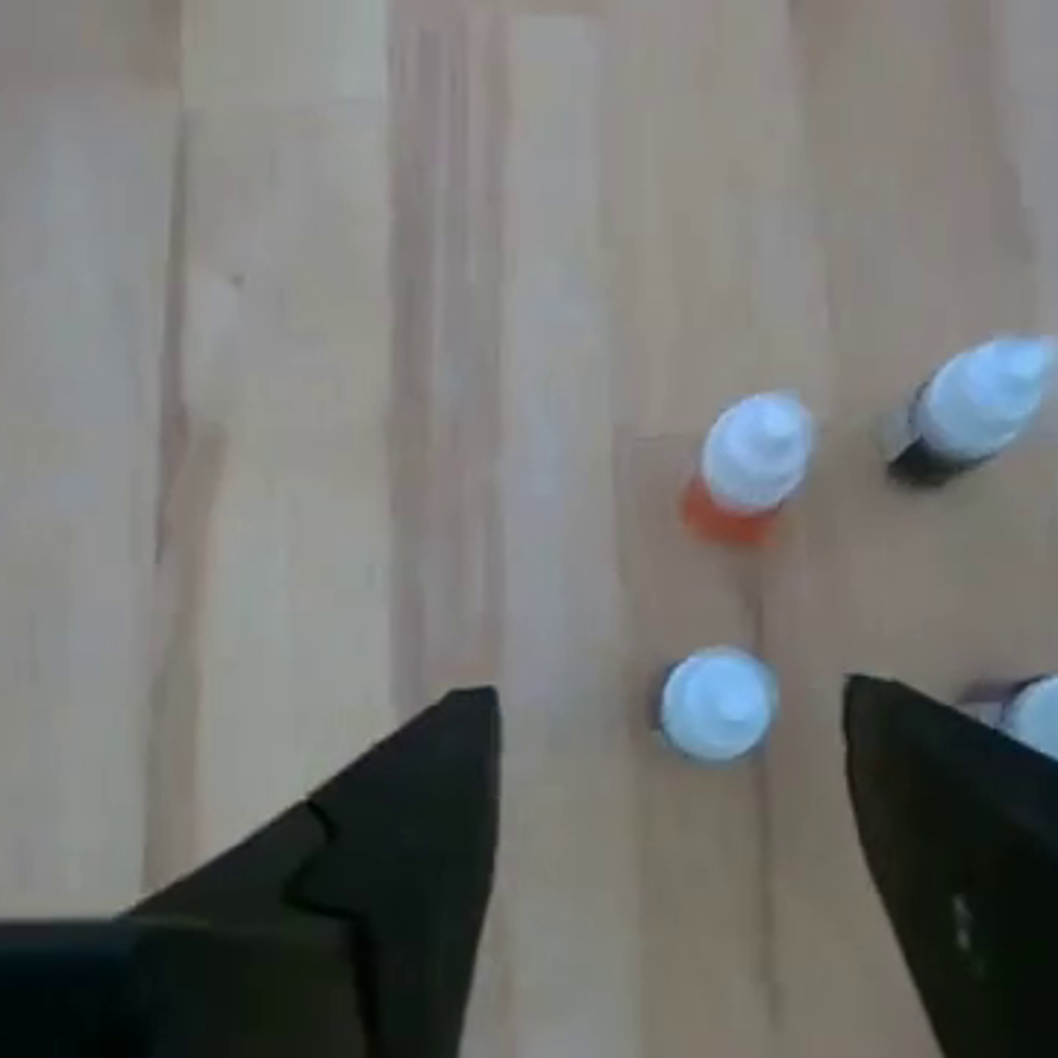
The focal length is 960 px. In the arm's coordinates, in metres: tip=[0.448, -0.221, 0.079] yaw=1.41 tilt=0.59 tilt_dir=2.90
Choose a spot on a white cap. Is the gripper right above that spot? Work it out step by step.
White cap: pixel (724, 689)
Spot straight below the gripper: (607, 734)
Gap right in the image ≈ 0.016 m
Gap up in the image ≈ 0.006 m
Image right, in the arm's axes = (cos(yaw), sin(yaw)) = (cos(1.41), sin(1.41)) = (0.160, 0.987)
Image up, in the arm's axes = (-sin(yaw), cos(yaw)) = (-0.987, 0.160)
Move = gap right × image right + gap up × image up = 0.016 × (0.160, 0.987) + 0.006 × (-0.987, 0.160) = (-0.003, 0.017) m
Goal = tip + move = (0.448, -0.221) + (-0.003, 0.017) = (0.445, -0.204) m
Distance to move = √((-0.003)² + 0.017²) = 0.017 m
Lined up (within 0.02 m)? 0.017 < 0.02, so yes
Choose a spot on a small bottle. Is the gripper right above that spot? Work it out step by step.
Small bottle: pixel (756, 454)
Spot straight below the gripper: (607, 734)
Gap right in the image ≈ 0.021 m
Gap up in the image ≈ 0.044 m
Image right, in the arm's axes = (cos(yaw), sin(yaw)) = (cos(1.41), sin(1.41)) = (0.160, 0.987)
Image up, in the arm's axes = (-sin(yaw), cos(yaw)) = (-0.987, 0.160)
Move = gap right × image right + gap up × image up = 0.021 × (0.160, 0.987) + 0.044 × (-0.987, 0.160) = (-0.040, 0.028) m
Goal = tip + move = (0.448, -0.221) + (-0.040, 0.028) = (0.408, -0.193) m
Distance to move = √((-0.040)² + 0.028²) = 0.049 m
Lined up (within 0.02 m)? 0.049 ≥ 0.02, so no
